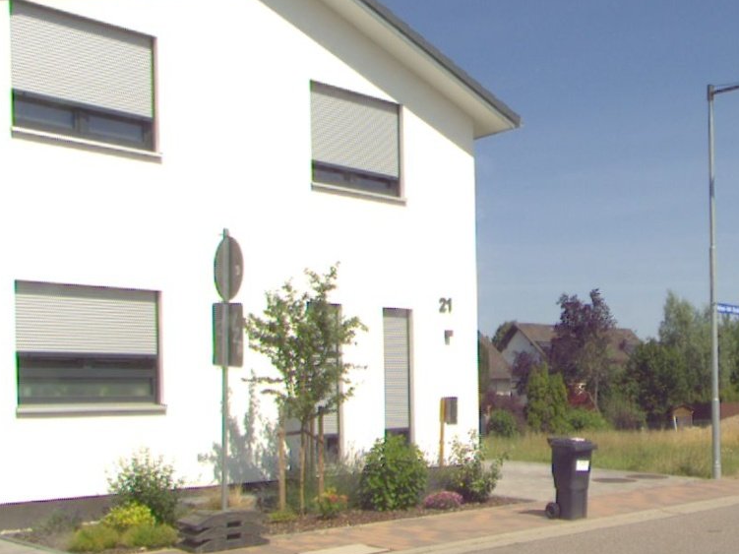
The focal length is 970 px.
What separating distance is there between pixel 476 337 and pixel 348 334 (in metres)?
4.40

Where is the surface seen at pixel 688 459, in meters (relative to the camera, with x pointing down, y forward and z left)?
(3.02, 16.13, -5.57)

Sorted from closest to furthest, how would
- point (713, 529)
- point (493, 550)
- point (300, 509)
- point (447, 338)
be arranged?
point (493, 550)
point (713, 529)
point (300, 509)
point (447, 338)

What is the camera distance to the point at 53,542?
10164 mm

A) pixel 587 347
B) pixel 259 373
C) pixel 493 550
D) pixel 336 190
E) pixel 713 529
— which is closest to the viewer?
pixel 493 550

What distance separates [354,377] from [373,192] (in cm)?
277

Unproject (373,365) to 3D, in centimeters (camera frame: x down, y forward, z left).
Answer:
(127, 1455, -7)

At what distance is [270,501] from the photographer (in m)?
12.2

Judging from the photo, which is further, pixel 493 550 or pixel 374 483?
pixel 374 483

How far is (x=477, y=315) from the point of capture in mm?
15958

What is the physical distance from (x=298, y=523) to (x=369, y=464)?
156 cm

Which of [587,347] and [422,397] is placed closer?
[422,397]

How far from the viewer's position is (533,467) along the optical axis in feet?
57.7

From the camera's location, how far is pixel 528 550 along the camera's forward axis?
30.3 feet

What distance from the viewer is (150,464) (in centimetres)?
1146

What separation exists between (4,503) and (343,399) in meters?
3.83

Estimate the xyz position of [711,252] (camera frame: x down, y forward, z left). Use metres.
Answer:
(-0.45, 15.79, -5.76)

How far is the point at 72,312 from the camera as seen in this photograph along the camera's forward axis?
12.1 m

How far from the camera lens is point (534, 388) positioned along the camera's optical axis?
54048 millimetres

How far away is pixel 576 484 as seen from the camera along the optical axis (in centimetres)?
1098

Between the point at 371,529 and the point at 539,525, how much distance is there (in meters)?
1.89

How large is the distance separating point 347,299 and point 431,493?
9.97ft

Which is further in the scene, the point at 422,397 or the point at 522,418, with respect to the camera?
the point at 522,418
